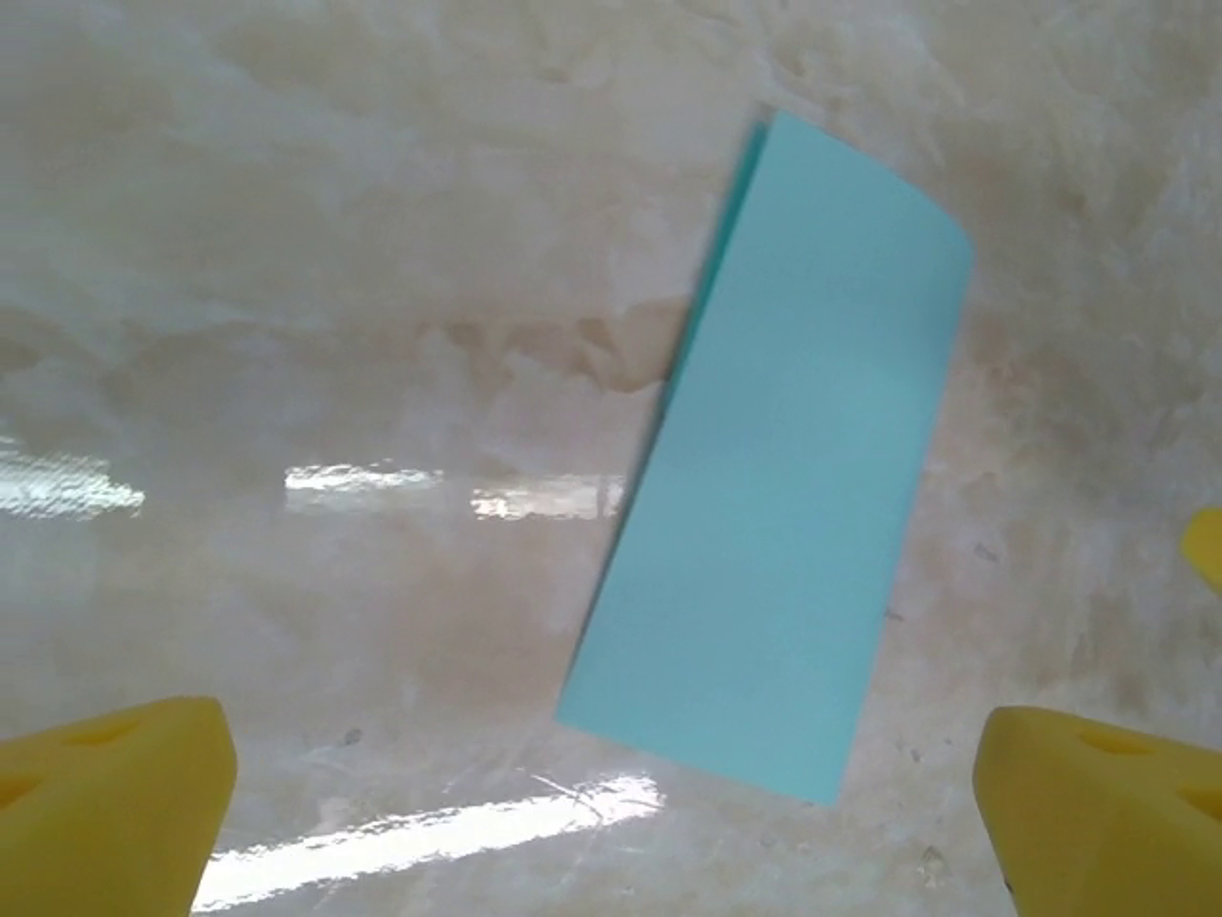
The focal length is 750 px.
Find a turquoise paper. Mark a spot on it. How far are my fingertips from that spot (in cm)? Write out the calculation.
Where the fingertips would meet: at (605, 739), depth ≈ 9.4 cm
Turquoise paper: at (728, 648), depth ≈ 22.8 cm
Ahead = object depth - fingertip depth = 22.8 - 9.4 = 13.4 cm
Right of the fingertips ≈ 3.9 cm
Down from the fingertips ≈ 2.1 cm
Total distance = sqrt(ahead^2 + right^2 + down^2) = sqrt(13.4^2 + 3.9^2 + 2.1^2) = 14.1 cm
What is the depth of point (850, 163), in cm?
25.0
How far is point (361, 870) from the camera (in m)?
0.18
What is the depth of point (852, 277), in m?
0.25
